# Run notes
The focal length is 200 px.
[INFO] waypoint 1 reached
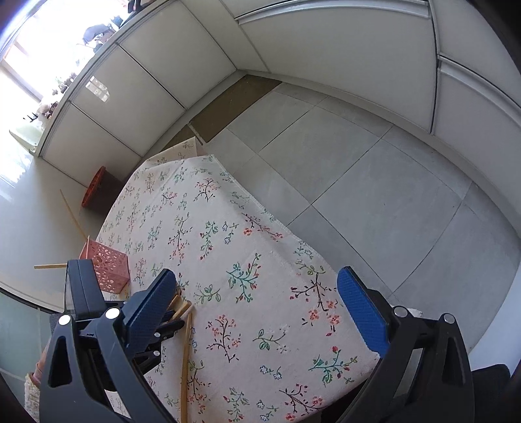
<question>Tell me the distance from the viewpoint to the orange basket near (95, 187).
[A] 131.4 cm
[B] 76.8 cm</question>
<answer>[B] 76.8 cm</answer>
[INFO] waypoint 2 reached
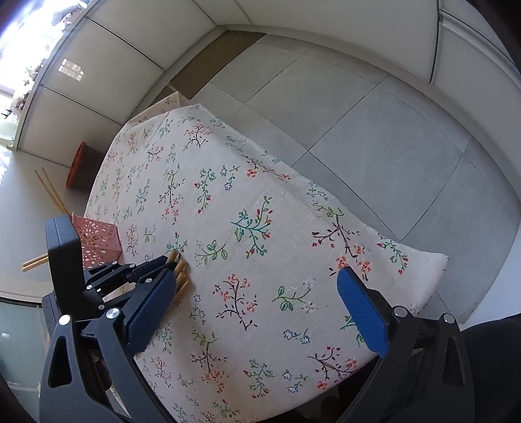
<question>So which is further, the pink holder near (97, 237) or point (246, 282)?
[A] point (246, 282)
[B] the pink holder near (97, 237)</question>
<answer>[B] the pink holder near (97, 237)</answer>
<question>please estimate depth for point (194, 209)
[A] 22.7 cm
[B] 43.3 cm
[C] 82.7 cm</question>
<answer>[A] 22.7 cm</answer>
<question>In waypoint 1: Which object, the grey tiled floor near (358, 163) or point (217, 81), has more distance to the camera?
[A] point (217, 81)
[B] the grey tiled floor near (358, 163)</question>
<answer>[A] point (217, 81)</answer>
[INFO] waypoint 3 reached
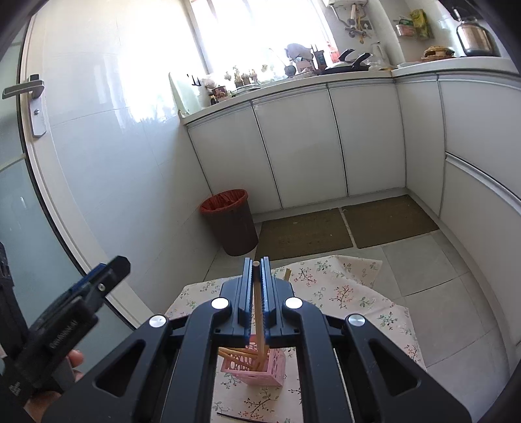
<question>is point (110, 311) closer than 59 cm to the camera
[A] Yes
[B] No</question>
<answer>[A] Yes</answer>
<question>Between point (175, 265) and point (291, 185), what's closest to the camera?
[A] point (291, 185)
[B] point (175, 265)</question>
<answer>[B] point (175, 265)</answer>
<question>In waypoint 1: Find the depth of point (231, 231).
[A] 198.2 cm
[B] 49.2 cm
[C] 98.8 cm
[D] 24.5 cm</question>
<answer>[D] 24.5 cm</answer>
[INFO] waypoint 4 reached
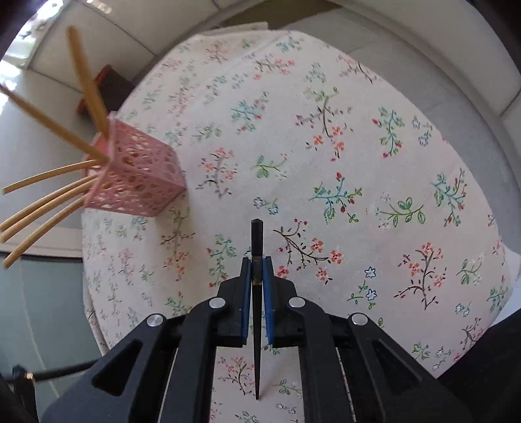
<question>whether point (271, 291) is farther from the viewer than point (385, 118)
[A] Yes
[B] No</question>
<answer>[B] No</answer>
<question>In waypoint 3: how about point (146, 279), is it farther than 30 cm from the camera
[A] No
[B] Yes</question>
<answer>[B] Yes</answer>
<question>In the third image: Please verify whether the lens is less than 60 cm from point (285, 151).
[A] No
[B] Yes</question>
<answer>[A] No</answer>
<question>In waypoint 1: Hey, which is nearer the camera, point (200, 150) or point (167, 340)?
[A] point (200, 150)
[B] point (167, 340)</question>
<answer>[B] point (167, 340)</answer>
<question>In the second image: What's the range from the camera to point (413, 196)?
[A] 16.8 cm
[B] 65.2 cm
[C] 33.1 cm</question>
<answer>[C] 33.1 cm</answer>
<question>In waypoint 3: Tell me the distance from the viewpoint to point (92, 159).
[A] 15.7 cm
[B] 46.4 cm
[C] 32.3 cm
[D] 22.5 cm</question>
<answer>[B] 46.4 cm</answer>
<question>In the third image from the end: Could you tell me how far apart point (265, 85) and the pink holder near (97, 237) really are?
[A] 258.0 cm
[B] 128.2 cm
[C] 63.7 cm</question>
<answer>[C] 63.7 cm</answer>
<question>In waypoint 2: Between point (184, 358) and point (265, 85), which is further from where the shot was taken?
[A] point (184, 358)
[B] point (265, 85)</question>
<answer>[B] point (265, 85)</answer>
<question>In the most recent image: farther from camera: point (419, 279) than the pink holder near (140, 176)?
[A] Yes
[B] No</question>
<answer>[B] No</answer>
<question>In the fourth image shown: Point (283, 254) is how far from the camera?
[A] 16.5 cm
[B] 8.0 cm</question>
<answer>[A] 16.5 cm</answer>
